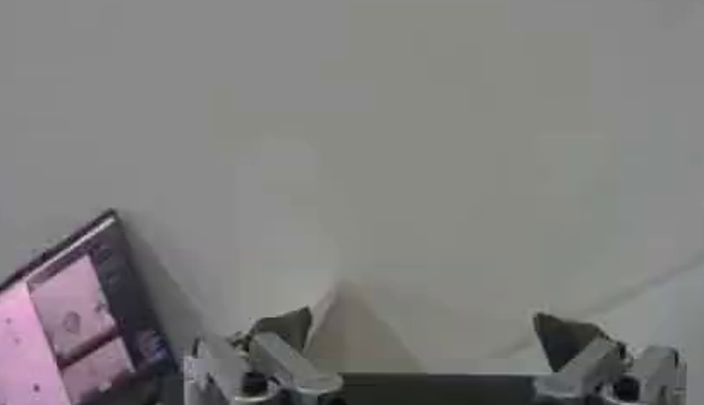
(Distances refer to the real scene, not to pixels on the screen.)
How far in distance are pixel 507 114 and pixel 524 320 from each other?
0.901 feet

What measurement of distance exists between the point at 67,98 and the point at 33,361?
1.313 feet

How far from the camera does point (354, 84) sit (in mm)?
704

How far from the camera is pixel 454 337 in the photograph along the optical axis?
77.1cm

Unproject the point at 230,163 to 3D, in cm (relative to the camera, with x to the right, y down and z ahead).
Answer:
(-16.1, -5.3, 77.9)

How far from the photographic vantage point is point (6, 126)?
851 mm

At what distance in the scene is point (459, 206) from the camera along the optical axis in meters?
0.716

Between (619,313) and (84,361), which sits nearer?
(619,313)

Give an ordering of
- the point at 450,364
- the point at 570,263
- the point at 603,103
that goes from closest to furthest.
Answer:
the point at 603,103 → the point at 570,263 → the point at 450,364

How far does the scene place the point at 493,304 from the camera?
74.3 cm

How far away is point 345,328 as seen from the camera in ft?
2.630

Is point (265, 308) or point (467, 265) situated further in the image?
point (265, 308)

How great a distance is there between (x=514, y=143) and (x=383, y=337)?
325 millimetres

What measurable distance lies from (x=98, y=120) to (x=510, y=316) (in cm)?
62.4

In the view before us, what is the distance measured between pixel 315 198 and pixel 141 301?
0.285 metres

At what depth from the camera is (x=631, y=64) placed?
2.014 feet

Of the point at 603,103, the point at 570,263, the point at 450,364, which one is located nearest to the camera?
the point at 603,103

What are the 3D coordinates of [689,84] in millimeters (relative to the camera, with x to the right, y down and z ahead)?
(381, -132, 604)

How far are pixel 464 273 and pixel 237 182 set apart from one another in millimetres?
328

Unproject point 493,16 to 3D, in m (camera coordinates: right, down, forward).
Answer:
(0.165, -0.216, 0.638)

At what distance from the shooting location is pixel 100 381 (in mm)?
841

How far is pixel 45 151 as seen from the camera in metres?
0.847

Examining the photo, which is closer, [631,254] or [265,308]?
[631,254]
